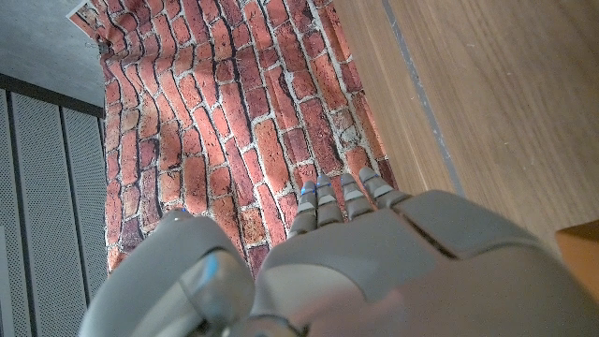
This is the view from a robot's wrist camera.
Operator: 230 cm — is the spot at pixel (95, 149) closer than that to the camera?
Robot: Yes
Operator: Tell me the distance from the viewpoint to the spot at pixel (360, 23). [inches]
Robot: Approximately 16.7 in
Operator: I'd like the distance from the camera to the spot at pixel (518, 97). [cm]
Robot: Approximately 15.1 cm
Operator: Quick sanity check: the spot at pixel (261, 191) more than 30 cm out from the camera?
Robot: Yes
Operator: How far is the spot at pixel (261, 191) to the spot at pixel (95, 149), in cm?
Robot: Approximately 139.8 cm
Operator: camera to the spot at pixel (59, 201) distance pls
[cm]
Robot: Approximately 108.8 cm
